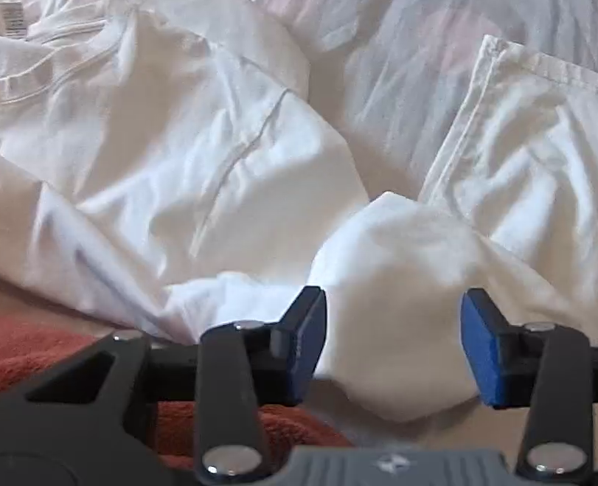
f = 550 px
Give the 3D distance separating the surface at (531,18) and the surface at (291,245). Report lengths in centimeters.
27.8 centimeters

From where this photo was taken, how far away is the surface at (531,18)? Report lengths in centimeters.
39.8 centimeters

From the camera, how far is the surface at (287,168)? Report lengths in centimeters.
33.8 centimeters

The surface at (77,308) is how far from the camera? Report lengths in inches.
12.2 inches

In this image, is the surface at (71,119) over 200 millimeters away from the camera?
yes

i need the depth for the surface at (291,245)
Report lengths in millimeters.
320 millimeters

